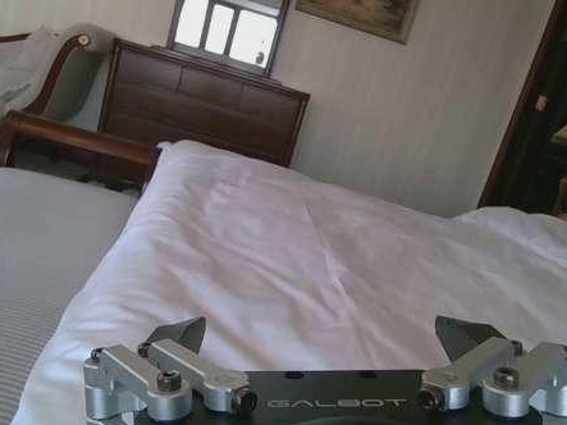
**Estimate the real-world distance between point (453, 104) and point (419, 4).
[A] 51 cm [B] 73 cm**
B

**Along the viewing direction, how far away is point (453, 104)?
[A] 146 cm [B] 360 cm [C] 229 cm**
B

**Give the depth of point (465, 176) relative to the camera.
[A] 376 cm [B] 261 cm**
A

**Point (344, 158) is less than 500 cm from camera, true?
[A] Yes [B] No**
A

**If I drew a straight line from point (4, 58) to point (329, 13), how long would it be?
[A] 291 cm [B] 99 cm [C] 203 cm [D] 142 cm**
C

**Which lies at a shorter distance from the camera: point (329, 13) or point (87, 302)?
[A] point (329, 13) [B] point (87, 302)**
B

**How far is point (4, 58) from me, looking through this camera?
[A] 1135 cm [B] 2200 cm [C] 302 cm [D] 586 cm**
C

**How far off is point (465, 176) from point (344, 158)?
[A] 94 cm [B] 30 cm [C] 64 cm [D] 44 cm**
A

